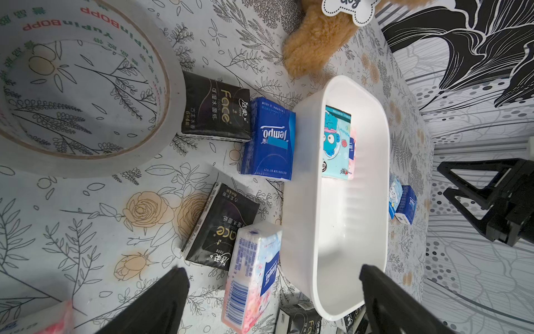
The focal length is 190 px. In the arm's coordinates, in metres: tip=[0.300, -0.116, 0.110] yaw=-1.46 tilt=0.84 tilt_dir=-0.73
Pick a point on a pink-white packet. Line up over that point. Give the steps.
Pink-white packet: pixel (51, 320)
Where the gripper would land: (210, 237)
Offset right in the picture: about -0.087 m
Offset up in the picture: about -0.026 m
Picture right, in the arm's axes = (cos(yaw), sin(yaw)) = (cos(-1.46), sin(-1.46)) = (0.111, -0.994)
Picture up, in the arm's axes = (-sin(yaw), cos(yaw)) = (0.994, 0.111)
Move = offset right * picture right + offset up * picture up = -0.087 * (0.111, -0.994) + (-0.026) * (0.994, 0.111) = (-0.036, 0.084) m
Goal = tip + move = (0.300, -0.116) + (-0.036, 0.084) = (0.264, -0.032) m
Length of the move = sqrt((-0.036)^2 + 0.084^2) = 0.091 m
Already lined up (within 0.02 m)? 0.091 >= 0.02, so no
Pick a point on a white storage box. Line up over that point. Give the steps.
White storage box: pixel (336, 216)
Where the gripper would land: (210, 237)
Offset right in the picture: about 0.214 m
Offset up in the picture: about -0.013 m (as if seen from straight overhead; perspective puts the point's pixel above the landing spot)
Picture right, in the arm's axes = (cos(yaw), sin(yaw)) = (cos(-1.46), sin(-1.46)) = (0.111, -0.994)
Picture up, in the arm's axes = (-sin(yaw), cos(yaw)) = (0.994, 0.111)
Move = offset right * picture right + offset up * picture up = 0.214 * (0.111, -0.994) + (-0.013) * (0.994, 0.111) = (0.011, -0.214) m
Goal = tip + move = (0.300, -0.116) + (0.011, -0.214) = (0.311, -0.330) m
Length of the move = sqrt(0.011^2 + (-0.214)^2) = 0.214 m
Already lined up (within 0.02 m)? 0.214 >= 0.02, so no
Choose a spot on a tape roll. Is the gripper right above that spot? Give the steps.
Tape roll: pixel (93, 99)
Where the gripper would land: (210, 237)
Offset right in the picture: about -0.076 m
Offset up in the picture: about 0.098 m
Picture right, in the arm's axes = (cos(yaw), sin(yaw)) = (cos(-1.46), sin(-1.46)) = (0.111, -0.994)
Picture up, in the arm's axes = (-sin(yaw), cos(yaw)) = (0.994, 0.111)
Move = offset right * picture right + offset up * picture up = -0.076 * (0.111, -0.994) + 0.098 * (0.994, 0.111) = (0.089, 0.086) m
Goal = tip + move = (0.300, -0.116) + (0.089, 0.086) = (0.389, -0.030) m
Length of the move = sqrt(0.089^2 + 0.086^2) = 0.124 m
Lined up (within 0.02 m)? 0.124 >= 0.02, so no
